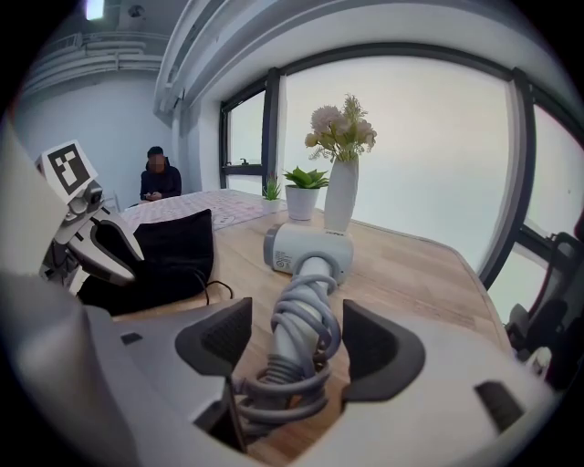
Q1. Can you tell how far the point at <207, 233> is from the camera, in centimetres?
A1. 27.8 cm.

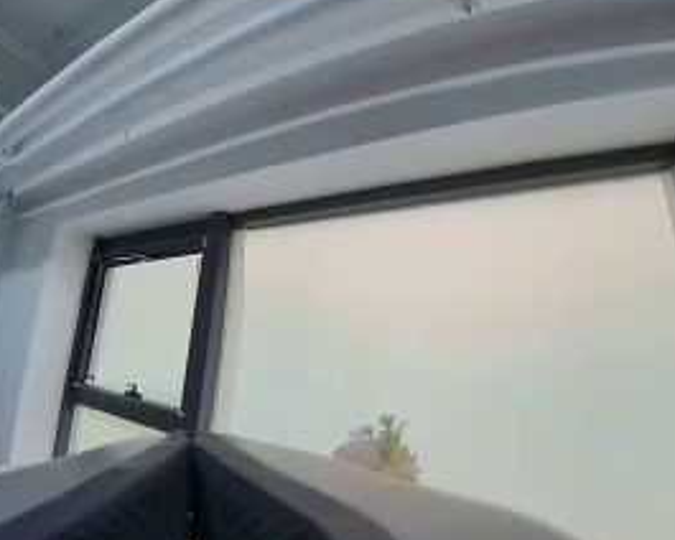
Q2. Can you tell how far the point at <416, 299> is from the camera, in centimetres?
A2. 133.8 cm.

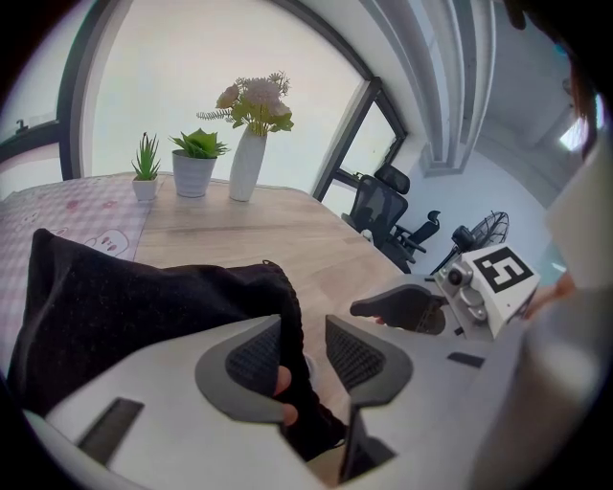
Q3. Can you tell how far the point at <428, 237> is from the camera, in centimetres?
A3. 185.0 cm.

